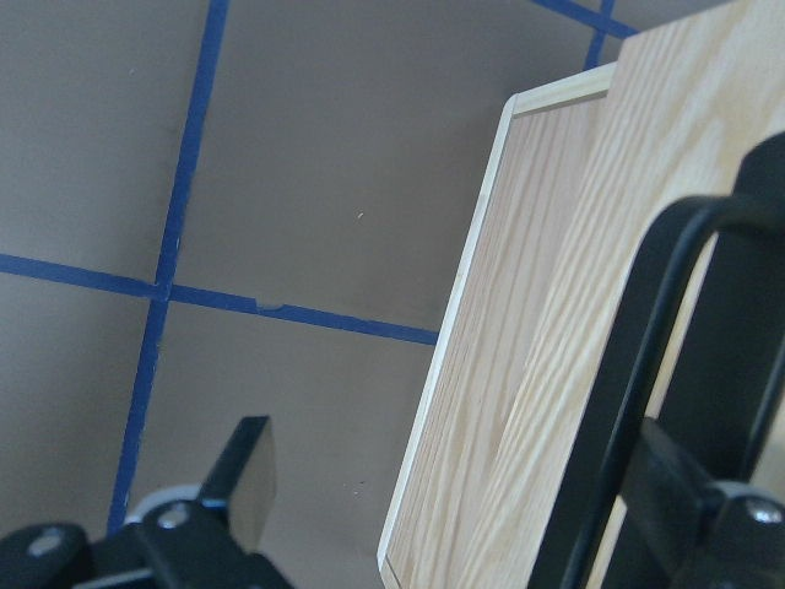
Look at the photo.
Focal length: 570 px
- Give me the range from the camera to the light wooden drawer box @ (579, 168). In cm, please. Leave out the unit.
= 28.3
